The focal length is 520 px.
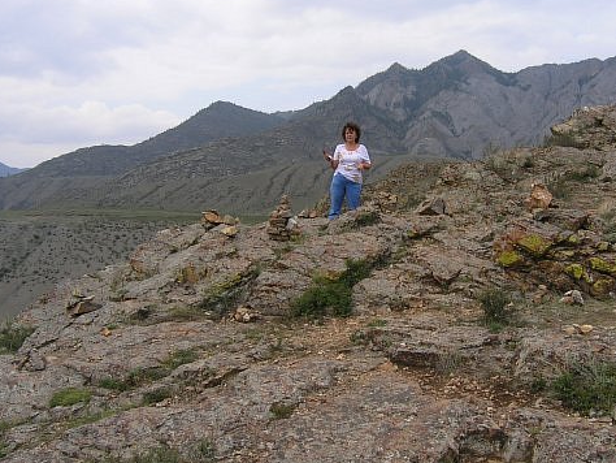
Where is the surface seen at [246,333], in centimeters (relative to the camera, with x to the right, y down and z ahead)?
(-88, 148, 781)

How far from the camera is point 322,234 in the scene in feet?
34.0

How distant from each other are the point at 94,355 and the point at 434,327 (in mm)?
4759

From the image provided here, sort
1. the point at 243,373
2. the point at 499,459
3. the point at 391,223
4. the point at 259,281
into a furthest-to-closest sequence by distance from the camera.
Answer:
1. the point at 391,223
2. the point at 259,281
3. the point at 243,373
4. the point at 499,459

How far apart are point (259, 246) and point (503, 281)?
14.8 ft

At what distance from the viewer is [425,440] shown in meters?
4.96

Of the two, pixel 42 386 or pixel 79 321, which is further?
pixel 79 321

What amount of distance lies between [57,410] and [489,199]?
9.42 metres

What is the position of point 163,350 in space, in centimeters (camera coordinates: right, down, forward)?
(-198, 163, 750)

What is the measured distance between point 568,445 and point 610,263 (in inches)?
165

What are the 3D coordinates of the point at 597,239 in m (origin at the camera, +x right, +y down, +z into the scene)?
(4.70, 0.14, 8.17)

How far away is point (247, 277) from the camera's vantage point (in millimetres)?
9218

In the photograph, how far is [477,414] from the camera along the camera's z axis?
5292mm

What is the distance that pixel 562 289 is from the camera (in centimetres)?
788

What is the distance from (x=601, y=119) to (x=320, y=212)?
33.0 feet

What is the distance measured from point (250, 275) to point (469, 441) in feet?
16.7

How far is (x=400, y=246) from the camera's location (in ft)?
32.2

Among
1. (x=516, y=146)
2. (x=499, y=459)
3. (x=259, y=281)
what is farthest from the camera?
(x=516, y=146)

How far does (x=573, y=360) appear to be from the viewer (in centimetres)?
559

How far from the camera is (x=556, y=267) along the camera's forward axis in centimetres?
805

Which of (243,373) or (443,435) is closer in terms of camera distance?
(443,435)

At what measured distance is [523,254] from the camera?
8.40 metres

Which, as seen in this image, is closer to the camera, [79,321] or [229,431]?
[229,431]
